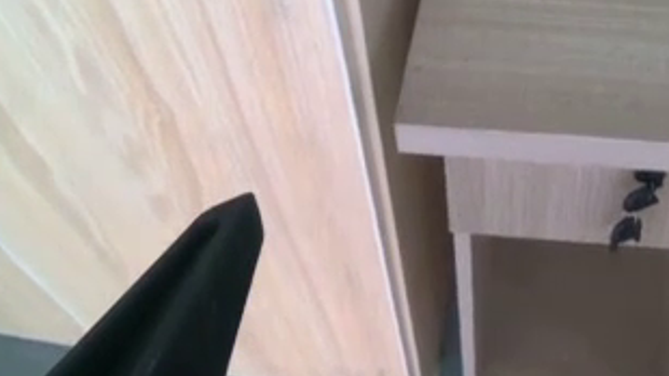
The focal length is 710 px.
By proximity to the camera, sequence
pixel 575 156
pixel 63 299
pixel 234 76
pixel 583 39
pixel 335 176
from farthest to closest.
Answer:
pixel 63 299
pixel 335 176
pixel 234 76
pixel 583 39
pixel 575 156

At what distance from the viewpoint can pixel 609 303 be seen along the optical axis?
0.965 metres

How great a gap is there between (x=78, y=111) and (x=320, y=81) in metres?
0.210

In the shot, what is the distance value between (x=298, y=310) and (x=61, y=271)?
0.883 ft

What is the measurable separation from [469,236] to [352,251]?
0.124m

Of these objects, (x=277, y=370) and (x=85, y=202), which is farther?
(x=277, y=370)

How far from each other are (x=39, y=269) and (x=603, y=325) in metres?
0.710

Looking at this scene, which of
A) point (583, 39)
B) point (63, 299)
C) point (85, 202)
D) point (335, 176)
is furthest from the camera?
point (63, 299)

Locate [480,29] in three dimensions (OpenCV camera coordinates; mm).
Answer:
(102, -110, 501)

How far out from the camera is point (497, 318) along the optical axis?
978 millimetres

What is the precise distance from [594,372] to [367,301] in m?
0.373

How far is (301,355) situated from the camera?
91.2cm

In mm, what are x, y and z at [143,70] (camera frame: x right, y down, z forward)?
(-130, -80, 540)

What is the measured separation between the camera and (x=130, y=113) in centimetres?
58.5

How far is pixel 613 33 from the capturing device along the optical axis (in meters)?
0.482

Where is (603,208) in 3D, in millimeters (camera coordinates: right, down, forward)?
(195, 15, 500)

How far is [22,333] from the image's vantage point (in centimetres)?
111.0

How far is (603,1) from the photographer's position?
50.4 cm

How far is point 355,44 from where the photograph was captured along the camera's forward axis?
1.596ft

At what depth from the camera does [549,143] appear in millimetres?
439

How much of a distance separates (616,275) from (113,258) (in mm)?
666

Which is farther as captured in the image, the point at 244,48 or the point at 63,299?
the point at 63,299
